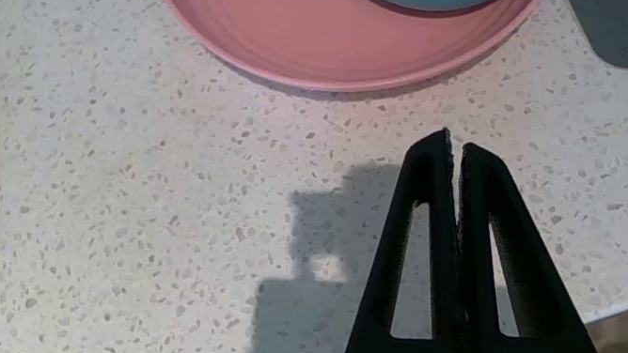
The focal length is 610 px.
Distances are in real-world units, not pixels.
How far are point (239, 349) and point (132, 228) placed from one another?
0.076m

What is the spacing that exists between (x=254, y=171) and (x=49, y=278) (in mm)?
103

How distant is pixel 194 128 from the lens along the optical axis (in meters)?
0.300

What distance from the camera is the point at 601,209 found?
247mm

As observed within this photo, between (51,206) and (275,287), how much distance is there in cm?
11.5

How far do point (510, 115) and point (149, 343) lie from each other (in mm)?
187

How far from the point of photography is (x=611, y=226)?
244 millimetres

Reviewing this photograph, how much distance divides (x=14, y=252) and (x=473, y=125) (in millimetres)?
217

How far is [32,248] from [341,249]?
5.60 inches

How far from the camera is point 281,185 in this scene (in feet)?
0.929

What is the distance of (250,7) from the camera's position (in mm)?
303

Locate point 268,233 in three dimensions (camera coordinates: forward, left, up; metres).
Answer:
(0.278, 0.019, -0.026)

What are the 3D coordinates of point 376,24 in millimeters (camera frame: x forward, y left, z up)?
(293, -30, 72)

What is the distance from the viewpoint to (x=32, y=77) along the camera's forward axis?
1.066 ft

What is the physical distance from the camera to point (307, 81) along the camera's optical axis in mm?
276

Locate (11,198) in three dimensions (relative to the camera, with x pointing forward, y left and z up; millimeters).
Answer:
(306, 140, -11)

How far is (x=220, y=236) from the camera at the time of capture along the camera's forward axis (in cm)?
28.2

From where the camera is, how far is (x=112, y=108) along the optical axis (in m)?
0.311
